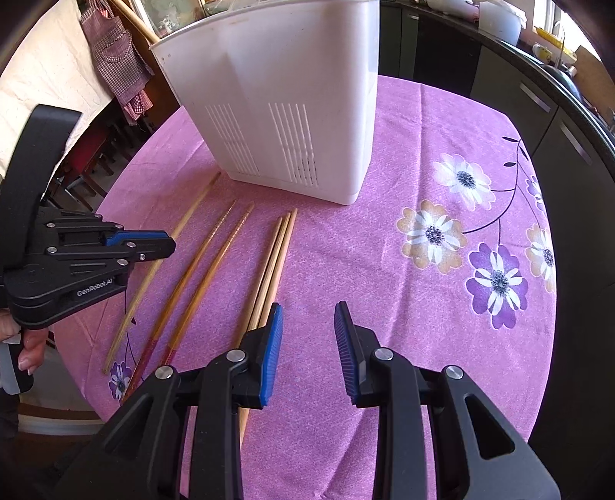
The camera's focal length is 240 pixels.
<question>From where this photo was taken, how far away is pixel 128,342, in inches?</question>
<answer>6.6</answer>
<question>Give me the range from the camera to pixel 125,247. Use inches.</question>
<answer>5.0</answer>
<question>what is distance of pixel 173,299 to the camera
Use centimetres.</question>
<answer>17.6</answer>
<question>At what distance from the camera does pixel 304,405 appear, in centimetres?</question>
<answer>13.4</answer>
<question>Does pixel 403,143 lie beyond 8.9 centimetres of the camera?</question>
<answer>yes</answer>
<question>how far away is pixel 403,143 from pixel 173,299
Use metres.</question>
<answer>0.271</answer>
